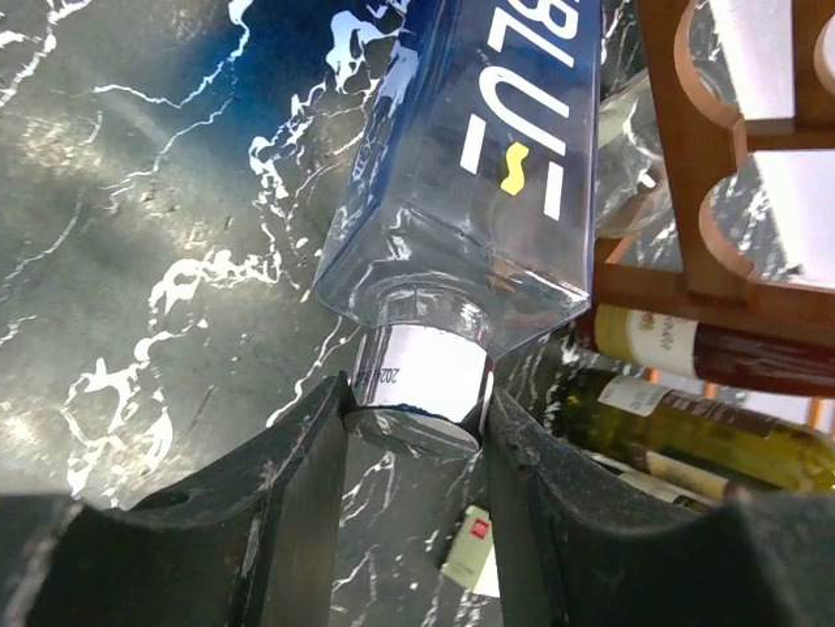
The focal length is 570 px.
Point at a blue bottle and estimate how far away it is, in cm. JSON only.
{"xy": [454, 267], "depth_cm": 13.7}
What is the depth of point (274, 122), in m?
0.272
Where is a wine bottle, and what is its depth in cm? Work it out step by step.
Position in the image: (707, 444)
Edge pixels: (707, 495), (732, 406)
Span in the image = sqrt((732 - 707)^2 + (495 - 406)^2) = 92 px
Real span ≈ 6.8 cm
Distance from the camera = focal length * real span / span in the image = 570 * 6.8 / 92 = 42.1 cm
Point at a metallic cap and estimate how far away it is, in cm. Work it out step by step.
Position in the image: (423, 382)
Edge pixels: (407, 452), (434, 330)
Span in the image = sqrt((434 - 407)^2 + (452 - 330)^2) = 125 px
Real span ≈ 3.0 cm
Distance from the camera = focal length * real span / span in the image = 570 * 3.0 / 125 = 13.7 cm
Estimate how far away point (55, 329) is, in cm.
22.6
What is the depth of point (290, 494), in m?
0.077
